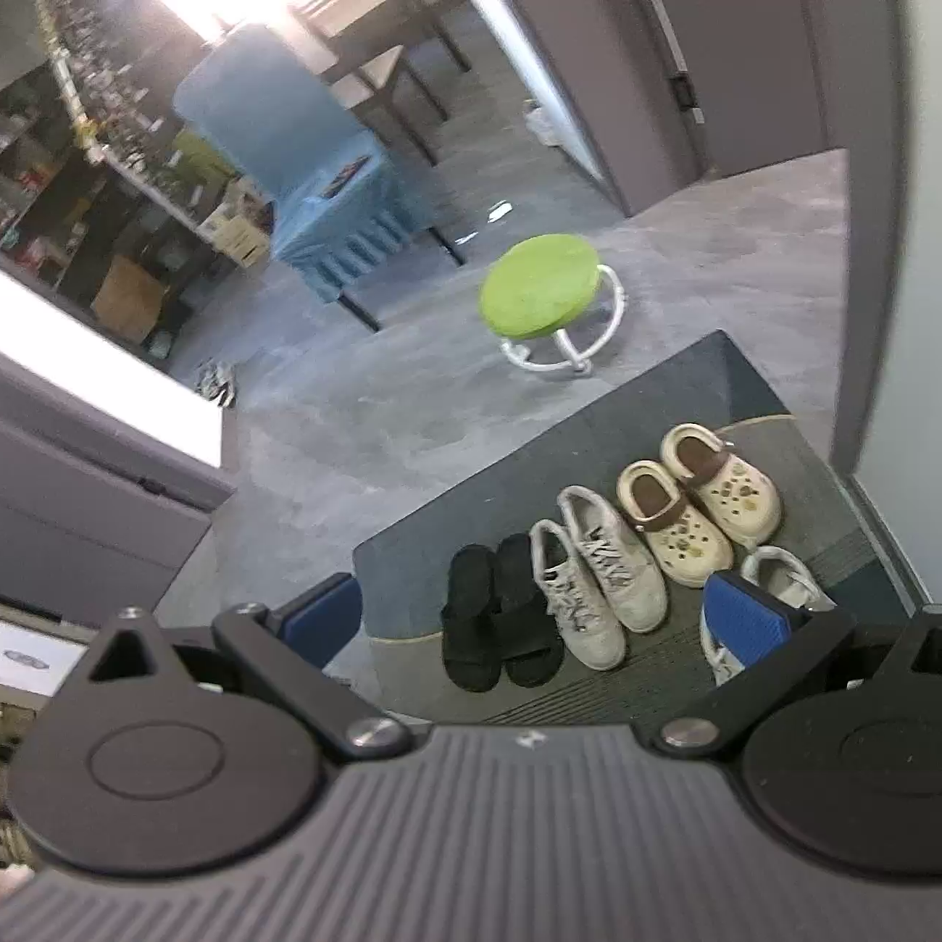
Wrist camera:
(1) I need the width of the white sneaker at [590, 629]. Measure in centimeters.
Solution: 9.3 centimeters
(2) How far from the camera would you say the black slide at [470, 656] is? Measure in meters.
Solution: 0.947 meters
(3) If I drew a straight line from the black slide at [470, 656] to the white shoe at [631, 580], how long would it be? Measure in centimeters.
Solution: 34.0 centimeters
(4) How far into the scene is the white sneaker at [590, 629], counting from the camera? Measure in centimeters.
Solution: 83.8 centimeters
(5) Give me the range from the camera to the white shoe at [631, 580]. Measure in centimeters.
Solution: 84.8 centimeters
